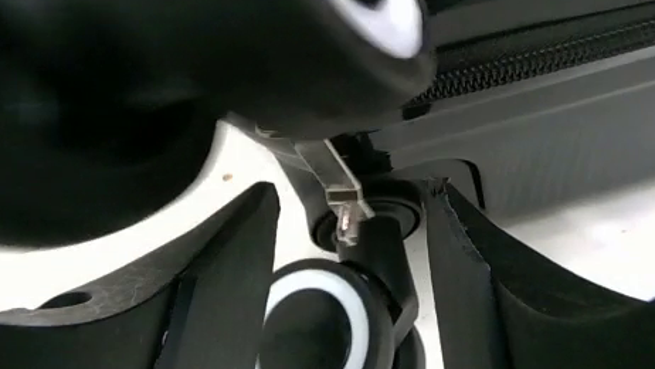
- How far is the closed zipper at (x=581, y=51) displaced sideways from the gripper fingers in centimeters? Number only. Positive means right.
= 6.8
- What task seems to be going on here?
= The gripper seems to be reaching toward the wheel area of what looks like a suitcase.
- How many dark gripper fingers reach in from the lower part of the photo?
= Two fingers.
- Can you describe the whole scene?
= This is a close-up of a grey item, probably a suitcase, with dark wheels that have white rings. A dark zipper runs across the upper right, and a small metal piece sits near the middle. Two dark gripper fingers frame the view over a bright white surface.
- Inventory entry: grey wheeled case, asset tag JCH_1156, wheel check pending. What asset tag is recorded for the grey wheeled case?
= The recorded asset tag is JCH_1156.
